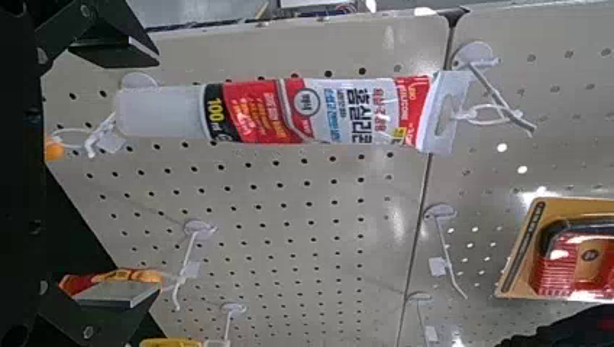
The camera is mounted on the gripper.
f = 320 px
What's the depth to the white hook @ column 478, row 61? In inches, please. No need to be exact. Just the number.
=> 10
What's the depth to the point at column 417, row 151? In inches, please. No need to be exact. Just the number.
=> 12
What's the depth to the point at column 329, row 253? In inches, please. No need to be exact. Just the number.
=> 16
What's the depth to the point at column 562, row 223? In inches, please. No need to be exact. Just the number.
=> 11
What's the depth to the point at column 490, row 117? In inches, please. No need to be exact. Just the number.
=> 11
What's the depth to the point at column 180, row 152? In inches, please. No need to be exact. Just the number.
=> 12
